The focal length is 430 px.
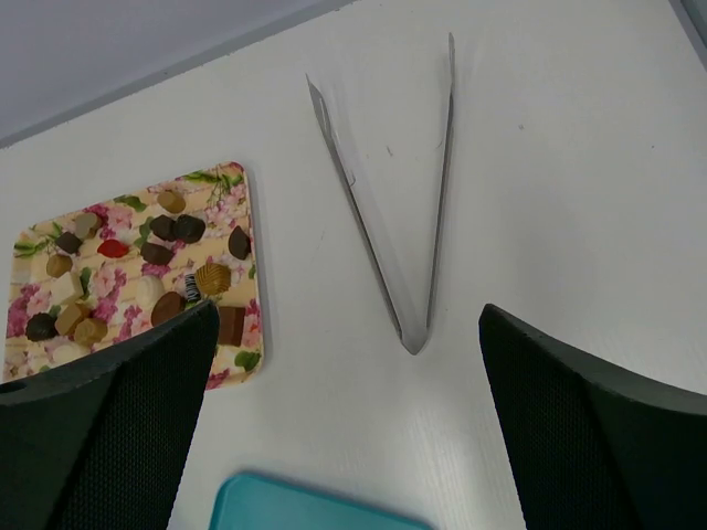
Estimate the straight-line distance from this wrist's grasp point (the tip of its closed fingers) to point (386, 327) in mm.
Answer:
206

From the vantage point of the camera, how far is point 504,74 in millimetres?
381

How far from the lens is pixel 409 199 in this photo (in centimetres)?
37.4

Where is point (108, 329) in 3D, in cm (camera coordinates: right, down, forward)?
(-24.4, 6.4, 42.4)

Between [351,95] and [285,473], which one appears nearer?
[285,473]

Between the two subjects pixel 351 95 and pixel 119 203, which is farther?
pixel 119 203

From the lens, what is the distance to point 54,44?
0.458 meters

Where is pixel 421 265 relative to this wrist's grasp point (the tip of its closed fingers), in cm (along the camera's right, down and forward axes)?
(5.7, -1.7, 20.7)

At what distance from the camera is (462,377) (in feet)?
1.067

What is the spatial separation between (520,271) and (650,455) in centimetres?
28.1

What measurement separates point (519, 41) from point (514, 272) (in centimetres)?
21.4

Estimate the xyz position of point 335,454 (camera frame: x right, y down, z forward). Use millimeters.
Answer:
(-16, 149, 337)

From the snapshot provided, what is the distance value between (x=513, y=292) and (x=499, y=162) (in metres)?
0.110

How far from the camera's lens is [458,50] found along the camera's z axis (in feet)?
1.311

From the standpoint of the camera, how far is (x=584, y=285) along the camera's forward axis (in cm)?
31.7

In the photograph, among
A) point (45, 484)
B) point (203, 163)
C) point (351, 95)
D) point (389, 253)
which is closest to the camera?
point (45, 484)

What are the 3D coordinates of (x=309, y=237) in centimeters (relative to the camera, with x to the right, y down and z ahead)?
(-4.1, -2.4, 39.1)

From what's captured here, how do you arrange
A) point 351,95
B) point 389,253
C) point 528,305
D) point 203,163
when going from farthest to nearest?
point 203,163, point 351,95, point 389,253, point 528,305

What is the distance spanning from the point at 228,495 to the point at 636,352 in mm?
328

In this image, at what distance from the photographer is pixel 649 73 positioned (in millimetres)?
346

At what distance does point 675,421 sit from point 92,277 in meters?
0.503

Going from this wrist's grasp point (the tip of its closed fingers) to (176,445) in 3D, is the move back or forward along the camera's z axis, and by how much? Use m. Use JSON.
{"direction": "back", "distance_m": 0.032}

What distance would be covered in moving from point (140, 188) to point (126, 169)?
1.42 inches

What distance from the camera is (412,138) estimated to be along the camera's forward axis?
389mm

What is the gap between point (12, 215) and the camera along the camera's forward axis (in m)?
0.514

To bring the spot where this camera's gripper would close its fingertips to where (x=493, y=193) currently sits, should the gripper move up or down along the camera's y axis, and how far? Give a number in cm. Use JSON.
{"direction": "up", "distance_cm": 7.6}

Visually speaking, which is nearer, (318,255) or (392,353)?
(392,353)
